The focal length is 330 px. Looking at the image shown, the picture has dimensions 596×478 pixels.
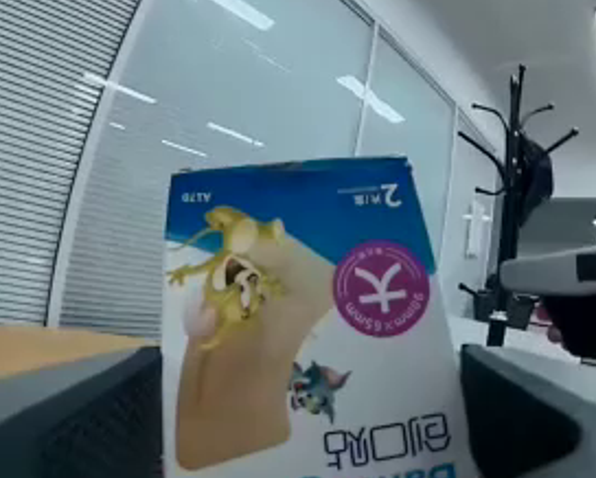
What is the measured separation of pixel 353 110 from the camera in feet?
5.106

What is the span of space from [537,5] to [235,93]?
2.911 metres

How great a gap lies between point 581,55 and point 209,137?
3.622m

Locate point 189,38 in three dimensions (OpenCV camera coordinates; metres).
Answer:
(-0.381, -0.679, 0.977)

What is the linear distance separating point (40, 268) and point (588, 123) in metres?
4.712

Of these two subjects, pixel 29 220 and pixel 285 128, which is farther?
pixel 285 128

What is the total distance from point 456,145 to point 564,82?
1849 mm

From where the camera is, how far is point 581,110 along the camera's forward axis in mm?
2794

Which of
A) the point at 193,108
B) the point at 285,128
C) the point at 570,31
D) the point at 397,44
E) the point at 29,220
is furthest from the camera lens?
the point at 570,31

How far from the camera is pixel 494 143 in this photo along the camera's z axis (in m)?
2.974

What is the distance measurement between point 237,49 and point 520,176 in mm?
1075

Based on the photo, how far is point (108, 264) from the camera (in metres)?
0.927

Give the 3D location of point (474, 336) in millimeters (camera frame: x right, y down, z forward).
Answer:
(949, 552, 1661)

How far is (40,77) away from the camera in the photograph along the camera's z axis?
72.2cm

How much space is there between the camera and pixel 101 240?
90.6 centimetres

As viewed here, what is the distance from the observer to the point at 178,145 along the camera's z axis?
1.021 m

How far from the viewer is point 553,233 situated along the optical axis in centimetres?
401.4

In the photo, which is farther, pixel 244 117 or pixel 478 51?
pixel 478 51

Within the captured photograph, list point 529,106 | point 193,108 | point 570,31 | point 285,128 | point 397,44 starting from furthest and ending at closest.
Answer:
point 529,106 → point 570,31 → point 397,44 → point 285,128 → point 193,108

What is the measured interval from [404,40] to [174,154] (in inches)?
65.29

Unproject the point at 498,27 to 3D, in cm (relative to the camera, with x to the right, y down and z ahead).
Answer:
(189.4, -194.0, 240.2)

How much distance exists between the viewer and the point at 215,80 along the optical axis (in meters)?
1.070

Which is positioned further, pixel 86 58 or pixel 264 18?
pixel 264 18
